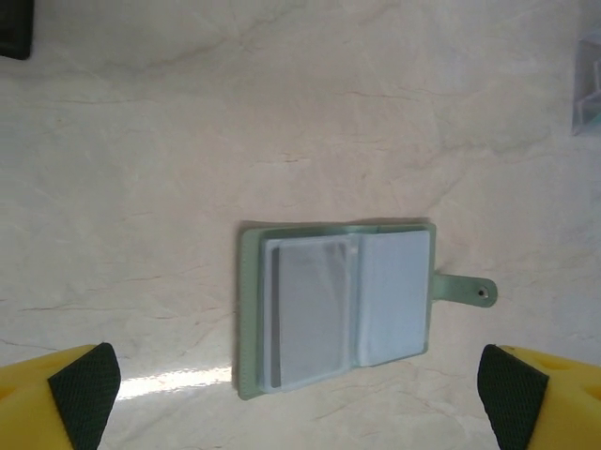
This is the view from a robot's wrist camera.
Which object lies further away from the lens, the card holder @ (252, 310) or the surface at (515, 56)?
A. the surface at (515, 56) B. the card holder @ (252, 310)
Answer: A.
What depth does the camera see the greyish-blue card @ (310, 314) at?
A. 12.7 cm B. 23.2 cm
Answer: B.
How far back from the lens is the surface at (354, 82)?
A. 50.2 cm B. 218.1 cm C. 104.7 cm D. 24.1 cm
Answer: D.
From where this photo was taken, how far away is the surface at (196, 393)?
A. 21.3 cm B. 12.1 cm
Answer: A.
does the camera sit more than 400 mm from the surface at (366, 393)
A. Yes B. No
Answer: B.
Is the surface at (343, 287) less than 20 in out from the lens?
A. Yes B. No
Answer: A.
